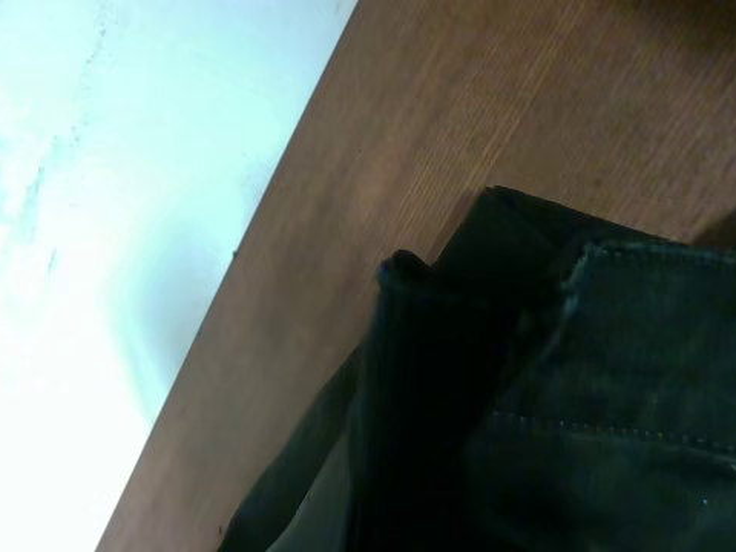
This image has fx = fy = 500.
How far does the surface at <635, 229> lie from the point of view of this shot in meters? Just the number.
Answer:
0.204
How far does the surface at <48, 499> lie from the point of view of this shot in meters? Just the number.
Answer:
0.379
How far does the surface at <181, 512> lie from the point of view of this shot in meters? Just the number.
Answer:
0.371
How far does the surface at <69, 463> lie from the point of view of this shot in meters? Just the number.
Answer:
0.374
How far does the surface at <416, 144> lie from the point of view of this shot in meters? Just the number.
Answer:
0.276
How far does the surface at <299, 129> lie from the point of view of this shot in meters? Just the number.
Answer:
0.335
